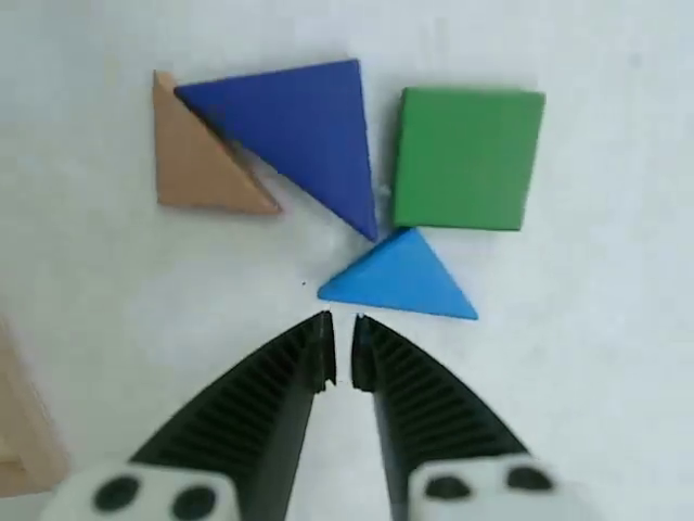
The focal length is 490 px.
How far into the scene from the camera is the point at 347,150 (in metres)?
0.130

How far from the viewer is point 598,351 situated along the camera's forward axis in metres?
0.154

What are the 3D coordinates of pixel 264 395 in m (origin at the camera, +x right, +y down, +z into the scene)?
(-0.019, 0.027, 0.098)

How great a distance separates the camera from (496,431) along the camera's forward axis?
8.7cm

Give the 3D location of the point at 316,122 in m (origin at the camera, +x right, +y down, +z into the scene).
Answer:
(-0.011, -0.036, 0.128)

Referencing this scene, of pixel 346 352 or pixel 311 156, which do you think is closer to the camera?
pixel 311 156

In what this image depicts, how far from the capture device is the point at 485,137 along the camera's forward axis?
12.6 centimetres

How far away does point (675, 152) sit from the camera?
133 mm

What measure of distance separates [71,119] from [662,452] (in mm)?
212

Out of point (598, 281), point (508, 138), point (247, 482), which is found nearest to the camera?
point (247, 482)

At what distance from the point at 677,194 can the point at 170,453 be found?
0.141 meters

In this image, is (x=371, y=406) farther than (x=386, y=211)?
Yes

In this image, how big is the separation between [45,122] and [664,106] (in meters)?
0.168

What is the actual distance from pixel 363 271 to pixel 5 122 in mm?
109

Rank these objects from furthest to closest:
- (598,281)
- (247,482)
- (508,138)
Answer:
(598,281)
(508,138)
(247,482)

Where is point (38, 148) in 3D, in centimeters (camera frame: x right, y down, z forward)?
(-9.1, -3.2, 13.9)

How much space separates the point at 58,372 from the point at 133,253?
0.175 ft

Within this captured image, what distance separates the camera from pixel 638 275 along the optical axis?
14.5 cm

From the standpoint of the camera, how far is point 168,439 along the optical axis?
3.37 inches

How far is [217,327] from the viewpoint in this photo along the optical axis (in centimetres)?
15.6

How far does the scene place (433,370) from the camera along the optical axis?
106 millimetres

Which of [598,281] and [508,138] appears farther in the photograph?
[598,281]

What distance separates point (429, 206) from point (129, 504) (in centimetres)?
9.5
